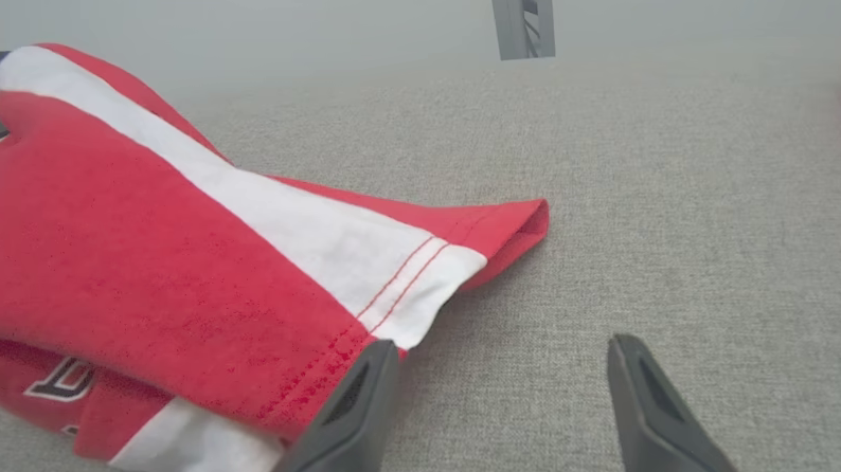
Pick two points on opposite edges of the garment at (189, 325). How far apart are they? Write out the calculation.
Real size ≈ 8.6 cm
Opposite edges: (143, 471), (239, 170)
Size in pixels = sqrt((239 - 143)^2 + (471 - 170)^2) = 316 px
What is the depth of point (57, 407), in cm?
12.7
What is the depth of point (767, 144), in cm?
22.5
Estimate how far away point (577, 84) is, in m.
0.309
